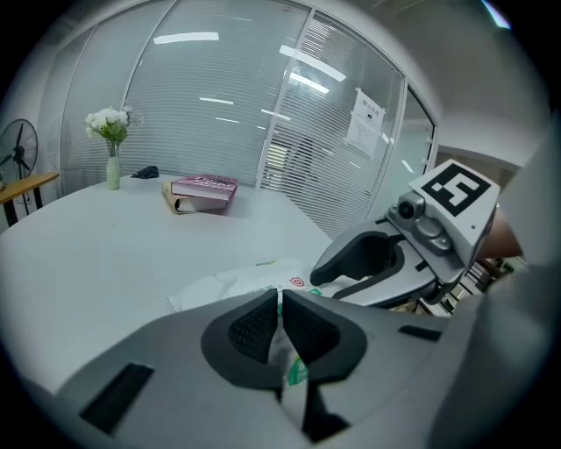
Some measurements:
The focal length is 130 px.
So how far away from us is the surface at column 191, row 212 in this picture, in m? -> 0.321 meters.
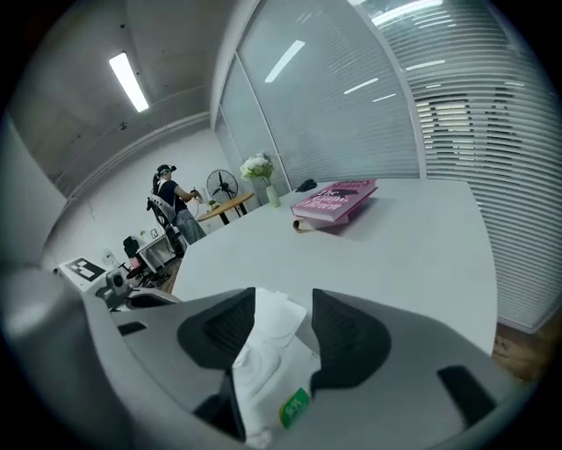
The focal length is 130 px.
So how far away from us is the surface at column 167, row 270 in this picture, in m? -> 2.454 meters.
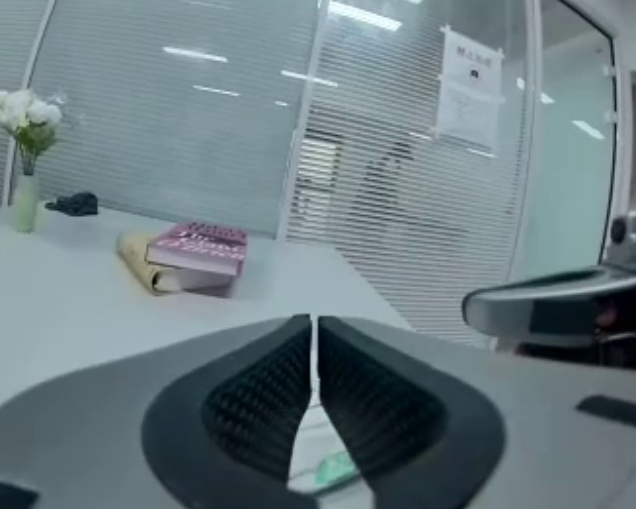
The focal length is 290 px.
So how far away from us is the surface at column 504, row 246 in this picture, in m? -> 1.301 meters.
